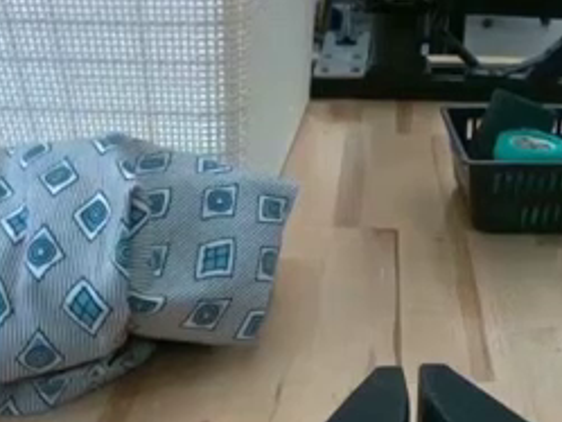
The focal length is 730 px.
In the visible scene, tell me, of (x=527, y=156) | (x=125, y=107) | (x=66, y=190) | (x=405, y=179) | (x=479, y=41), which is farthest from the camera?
(x=479, y=41)

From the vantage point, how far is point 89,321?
1.068 feet

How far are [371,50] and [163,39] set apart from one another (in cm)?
41.1

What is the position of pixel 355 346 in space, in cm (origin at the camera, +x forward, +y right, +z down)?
(37.4, 3.9, 7.1)

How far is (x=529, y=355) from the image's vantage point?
35.8 cm

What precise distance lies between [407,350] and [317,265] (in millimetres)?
103

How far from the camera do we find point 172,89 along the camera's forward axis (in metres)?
0.385

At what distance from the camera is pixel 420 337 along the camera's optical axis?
37.7 cm

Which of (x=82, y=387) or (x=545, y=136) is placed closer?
(x=82, y=387)

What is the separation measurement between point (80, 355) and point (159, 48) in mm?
154

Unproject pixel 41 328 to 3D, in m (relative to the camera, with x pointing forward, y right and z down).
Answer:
(0.325, -0.103, 0.052)

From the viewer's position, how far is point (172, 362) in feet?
1.217

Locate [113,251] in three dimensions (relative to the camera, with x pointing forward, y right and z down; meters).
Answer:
(0.318, -0.070, 0.018)

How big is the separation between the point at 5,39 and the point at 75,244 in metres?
0.126

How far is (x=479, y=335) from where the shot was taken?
1.235ft

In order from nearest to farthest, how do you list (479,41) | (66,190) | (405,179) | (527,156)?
(66,190) < (527,156) < (405,179) < (479,41)

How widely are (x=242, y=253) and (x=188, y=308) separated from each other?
0.114ft

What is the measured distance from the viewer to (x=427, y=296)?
41.2 cm

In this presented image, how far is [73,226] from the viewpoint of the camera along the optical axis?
0.324 meters

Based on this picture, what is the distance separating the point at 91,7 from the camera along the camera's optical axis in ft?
1.207

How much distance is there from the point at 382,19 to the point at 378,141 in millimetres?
148

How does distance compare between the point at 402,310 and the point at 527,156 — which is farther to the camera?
the point at 527,156

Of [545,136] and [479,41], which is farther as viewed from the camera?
[479,41]
